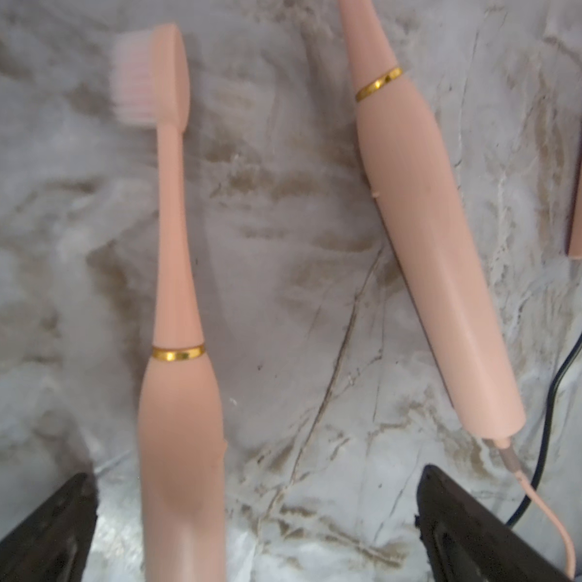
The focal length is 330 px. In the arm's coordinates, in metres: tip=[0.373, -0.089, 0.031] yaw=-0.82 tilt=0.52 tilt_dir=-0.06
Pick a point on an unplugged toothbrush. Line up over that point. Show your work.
Unplugged toothbrush: pixel (180, 423)
Spot straight below the gripper: (229, 452)
Offset right in the picture ≈ -0.021 m
Offset up in the picture ≈ 0.023 m
Picture right, in the arm's axes = (cos(yaw), sin(yaw)) = (cos(-0.82), sin(-0.82)) = (0.682, -0.731)
Picture up, in the arm's axes = (-sin(yaw), cos(yaw)) = (0.731, 0.682)
Move = offset right * picture right + offset up * picture up = -0.021 * (0.682, -0.731) + 0.023 * (0.731, 0.682) = (0.002, 0.031) m
New position = tip + move = (0.373, -0.089) + (0.002, 0.031) = (0.375, -0.058) m
Distance to move = sqrt(0.002^2 + 0.031^2) = 0.031 m
Lined up already (within 0.02 m)? 0.031 >= 0.02, so no
